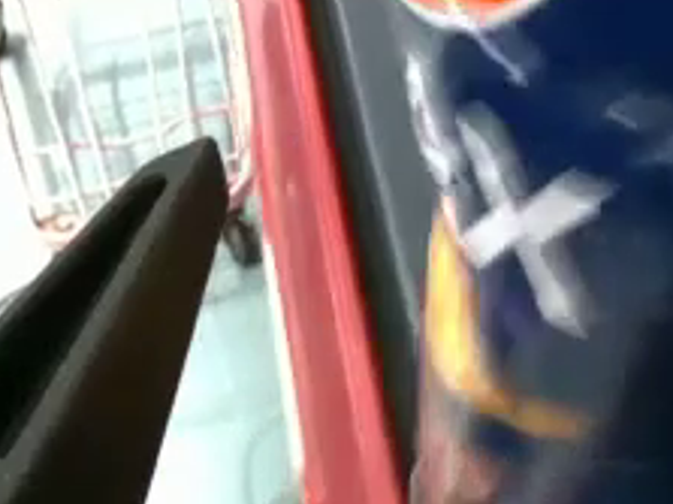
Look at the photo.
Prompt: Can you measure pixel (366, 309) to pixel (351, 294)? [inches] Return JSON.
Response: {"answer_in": 0.2}

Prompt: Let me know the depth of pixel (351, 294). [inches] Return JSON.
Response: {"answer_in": 8.7}

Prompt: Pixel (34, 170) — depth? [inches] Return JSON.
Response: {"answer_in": 53.9}

